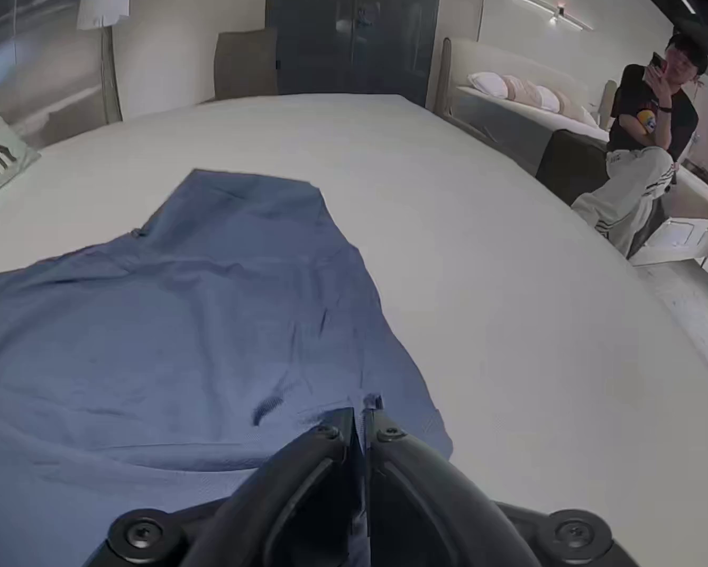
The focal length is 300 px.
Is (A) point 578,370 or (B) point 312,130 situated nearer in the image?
(A) point 578,370

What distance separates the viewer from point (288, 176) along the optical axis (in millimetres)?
366

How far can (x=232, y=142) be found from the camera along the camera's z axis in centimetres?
48.4

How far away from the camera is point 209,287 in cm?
19.1

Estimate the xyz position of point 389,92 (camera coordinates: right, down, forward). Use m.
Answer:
(0.303, -1.712, 2.346)

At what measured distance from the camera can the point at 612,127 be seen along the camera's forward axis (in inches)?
36.82

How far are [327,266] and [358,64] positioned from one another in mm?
2650

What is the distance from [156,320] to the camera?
6.96 inches

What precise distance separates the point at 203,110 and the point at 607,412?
1112 millimetres

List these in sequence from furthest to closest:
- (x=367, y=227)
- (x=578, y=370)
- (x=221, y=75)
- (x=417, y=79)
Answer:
(x=417, y=79) → (x=221, y=75) → (x=367, y=227) → (x=578, y=370)

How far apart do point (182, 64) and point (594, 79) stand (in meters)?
4.29

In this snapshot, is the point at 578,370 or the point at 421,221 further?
the point at 421,221

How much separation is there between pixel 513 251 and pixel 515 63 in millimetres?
2940

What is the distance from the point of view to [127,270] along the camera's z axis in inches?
8.54

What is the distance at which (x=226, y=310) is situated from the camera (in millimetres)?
179

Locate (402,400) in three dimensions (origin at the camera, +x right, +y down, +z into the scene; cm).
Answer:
(2.5, 6.1, 14.8)

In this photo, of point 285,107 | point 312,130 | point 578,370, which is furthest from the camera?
point 285,107

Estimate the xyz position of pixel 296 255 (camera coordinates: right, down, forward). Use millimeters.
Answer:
(-46, -22, 238)

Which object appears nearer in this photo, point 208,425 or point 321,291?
point 208,425

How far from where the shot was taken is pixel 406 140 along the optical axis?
20.78 inches

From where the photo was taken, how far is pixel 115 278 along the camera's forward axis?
0.686 ft

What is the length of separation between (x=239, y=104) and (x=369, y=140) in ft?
1.98

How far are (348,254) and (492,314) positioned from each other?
0.12 m
